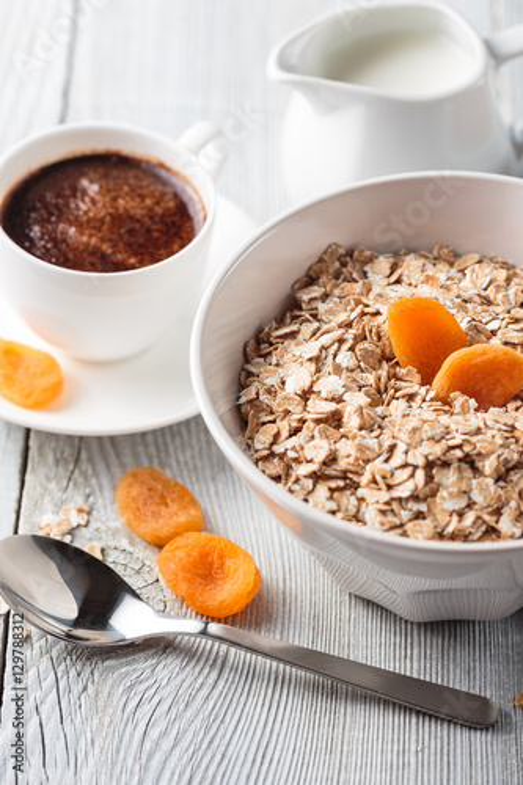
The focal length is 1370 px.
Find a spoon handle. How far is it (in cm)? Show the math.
Pixel: (363, 675)
Endpoints: (200, 628), (495, 716)
Size in pixels = sqrt((495 - 200)^2 + (716 - 628)^2) = 308 px
True size ≈ 10.9 cm
Depth = focal length * true size / size in pixels = 1370 * 10.9 / 308 = 48.5 cm
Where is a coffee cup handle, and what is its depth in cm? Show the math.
Pixel: (206, 146)
Endpoints: (192, 126), (222, 168)
Size in pixels = sqrt((222 - 192)^2 + (168 - 126)^2) = 52 px
True size ≈ 2.3 cm
Depth = focal length * true size / size in pixels = 1370 * 2.3 / 52 = 60.6 cm
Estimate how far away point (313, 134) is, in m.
0.601
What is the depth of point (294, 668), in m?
0.493
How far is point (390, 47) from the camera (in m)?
0.617
